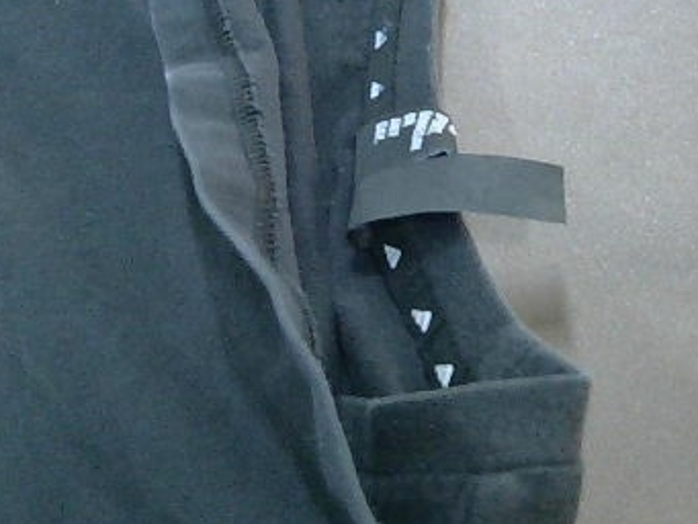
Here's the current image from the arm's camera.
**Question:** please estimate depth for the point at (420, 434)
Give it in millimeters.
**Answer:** 197 mm

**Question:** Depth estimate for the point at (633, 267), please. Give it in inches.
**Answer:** 9.0 in

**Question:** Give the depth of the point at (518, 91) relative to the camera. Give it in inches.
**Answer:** 10.2 in

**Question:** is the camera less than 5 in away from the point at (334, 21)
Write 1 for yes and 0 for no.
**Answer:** 0

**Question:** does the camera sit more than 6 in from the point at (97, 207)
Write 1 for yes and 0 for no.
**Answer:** 1

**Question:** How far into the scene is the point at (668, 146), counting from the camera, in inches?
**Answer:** 9.5 in

